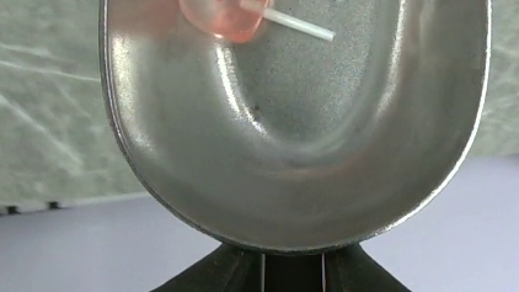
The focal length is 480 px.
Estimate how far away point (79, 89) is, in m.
0.30
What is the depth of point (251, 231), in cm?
10.7
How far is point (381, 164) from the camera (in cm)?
11.7
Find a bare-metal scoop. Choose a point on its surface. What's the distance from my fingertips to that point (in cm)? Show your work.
Where the fingertips would meet: pixel (296, 214), depth ≈ 14.9 cm
Bare-metal scoop: pixel (285, 143), depth ≈ 12.5 cm
Ahead = object depth - fingertip depth = 12.5 - 14.9 = -2.4 cm
Right of the fingertips ≈ -0.2 cm
Down from the fingertips ≈ -2.1 cm
Total distance = sqrt(ahead^2 + right^2 + down^2) = sqrt((-2.4)^2 + (-0.2)^2 + (-2.1)^2) = 3.2 cm
